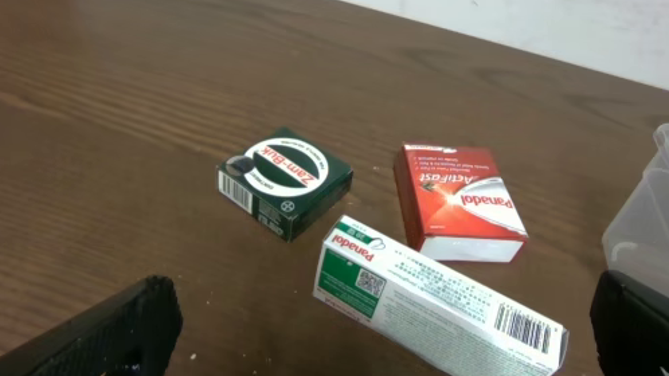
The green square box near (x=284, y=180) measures 2.6 inches across.
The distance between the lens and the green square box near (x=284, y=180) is 11.0 inches.
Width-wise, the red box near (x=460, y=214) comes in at 3.0 inches.
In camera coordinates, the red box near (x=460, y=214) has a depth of 11.1 inches.
